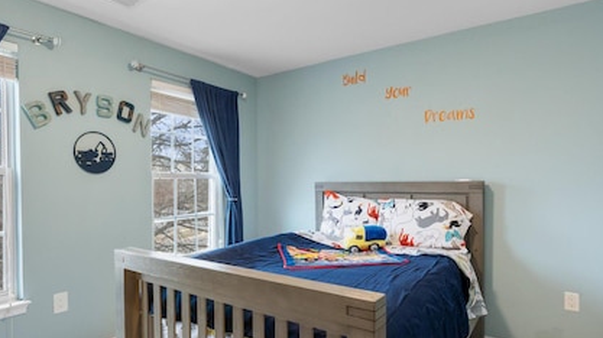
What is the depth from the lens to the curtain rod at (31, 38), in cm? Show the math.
Edge pixels: (7, 33), (61, 45)
Physical size across the line of sight: about 32.5 cm
Size in pixels = sqrt((61 - 7)^2 + (45 - 33)^2) = 55 px
Focal length: about 380 px
Depth = focal length * physical size / size in pixels = 380 * 32.5 / 55 = 224.5 cm
